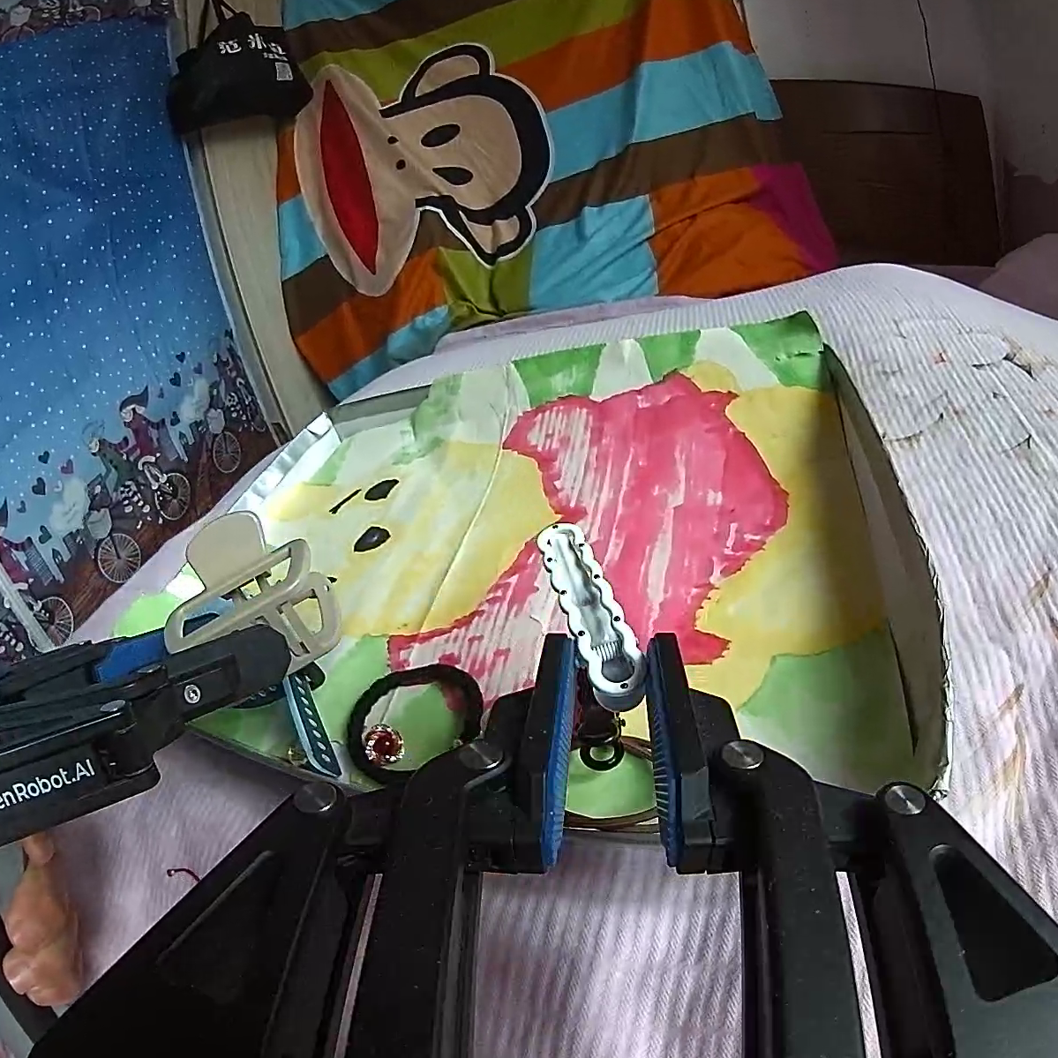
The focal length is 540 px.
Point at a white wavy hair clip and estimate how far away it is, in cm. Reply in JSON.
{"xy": [588, 607], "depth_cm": 12.0}
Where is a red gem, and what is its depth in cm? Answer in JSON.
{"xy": [382, 746], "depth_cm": 16.7}
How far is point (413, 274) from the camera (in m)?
1.09
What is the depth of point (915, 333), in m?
0.28
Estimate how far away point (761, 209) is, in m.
1.05
